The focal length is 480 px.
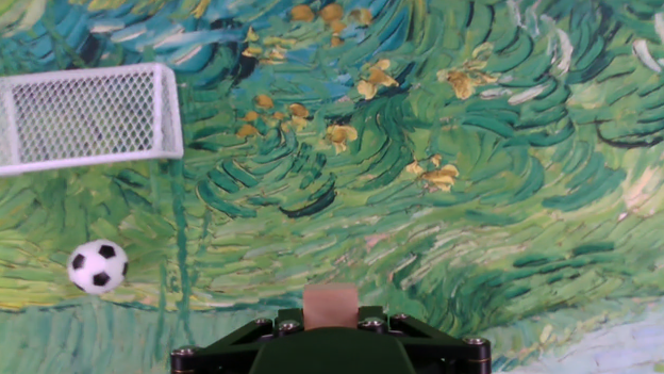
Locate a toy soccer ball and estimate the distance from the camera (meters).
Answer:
[96, 265], 0.303 meters

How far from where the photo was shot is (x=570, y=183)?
1.146 ft

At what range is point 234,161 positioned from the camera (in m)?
0.34

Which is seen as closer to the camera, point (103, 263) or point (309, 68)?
point (103, 263)

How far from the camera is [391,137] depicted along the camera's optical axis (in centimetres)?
34.5

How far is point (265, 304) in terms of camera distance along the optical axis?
0.34 meters

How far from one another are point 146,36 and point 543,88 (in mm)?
284

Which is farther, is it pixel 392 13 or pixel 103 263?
pixel 392 13

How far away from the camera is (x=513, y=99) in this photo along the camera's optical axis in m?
0.35

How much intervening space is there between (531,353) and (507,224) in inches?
3.73

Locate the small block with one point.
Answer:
(331, 302)

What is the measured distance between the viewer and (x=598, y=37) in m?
0.35

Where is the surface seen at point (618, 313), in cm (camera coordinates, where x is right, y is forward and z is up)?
(21.0, 35.1, -9.3)

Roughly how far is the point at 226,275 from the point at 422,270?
140 millimetres

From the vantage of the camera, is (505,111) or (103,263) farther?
(505,111)

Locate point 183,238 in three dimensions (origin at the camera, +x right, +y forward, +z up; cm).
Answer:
(-10.4, 33.8, -3.6)

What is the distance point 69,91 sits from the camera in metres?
0.33

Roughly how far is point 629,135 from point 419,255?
17.7cm

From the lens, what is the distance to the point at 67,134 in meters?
0.33
